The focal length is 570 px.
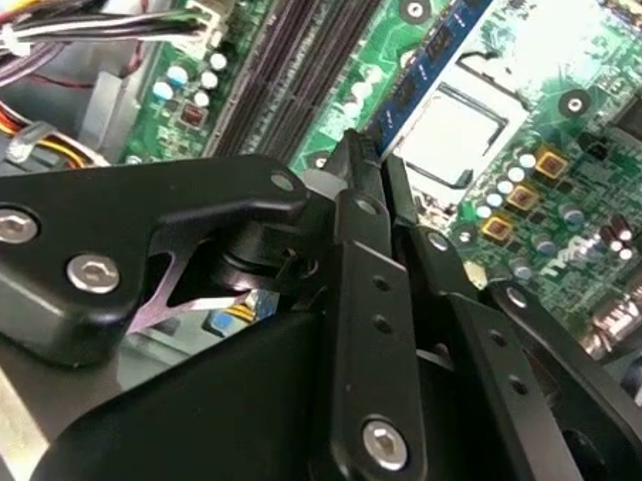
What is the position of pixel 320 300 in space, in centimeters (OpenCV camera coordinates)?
(0.0, 1.0, 9.8)

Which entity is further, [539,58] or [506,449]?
[539,58]

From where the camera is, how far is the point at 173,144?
9.74 inches

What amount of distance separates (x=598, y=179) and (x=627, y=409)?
16.2 centimetres

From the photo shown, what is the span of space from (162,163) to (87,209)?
0.83 inches

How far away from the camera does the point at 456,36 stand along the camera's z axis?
0.15m

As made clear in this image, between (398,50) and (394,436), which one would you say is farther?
(398,50)

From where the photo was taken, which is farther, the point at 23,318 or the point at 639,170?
the point at 639,170

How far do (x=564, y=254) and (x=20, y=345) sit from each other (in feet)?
0.80

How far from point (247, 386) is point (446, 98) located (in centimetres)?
17.2

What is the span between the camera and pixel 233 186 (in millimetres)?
108

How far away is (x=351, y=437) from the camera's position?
6.6 cm

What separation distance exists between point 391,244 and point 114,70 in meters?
0.17

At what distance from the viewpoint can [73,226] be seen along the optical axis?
0.08 metres

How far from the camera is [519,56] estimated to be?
0.695 feet

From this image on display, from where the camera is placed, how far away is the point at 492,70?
213 millimetres

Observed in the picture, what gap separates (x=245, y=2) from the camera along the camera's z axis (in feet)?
0.69

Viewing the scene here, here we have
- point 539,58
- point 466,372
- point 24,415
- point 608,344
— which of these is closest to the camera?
point 24,415

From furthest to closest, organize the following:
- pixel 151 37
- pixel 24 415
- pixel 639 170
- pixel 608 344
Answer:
1. pixel 608 344
2. pixel 639 170
3. pixel 151 37
4. pixel 24 415

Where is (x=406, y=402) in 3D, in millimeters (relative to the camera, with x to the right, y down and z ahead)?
(11, 21, 74)

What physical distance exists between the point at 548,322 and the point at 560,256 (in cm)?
16.0

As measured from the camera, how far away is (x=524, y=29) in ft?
0.68

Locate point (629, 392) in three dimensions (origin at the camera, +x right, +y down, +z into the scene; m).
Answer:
(0.124, 0.061, 0.226)
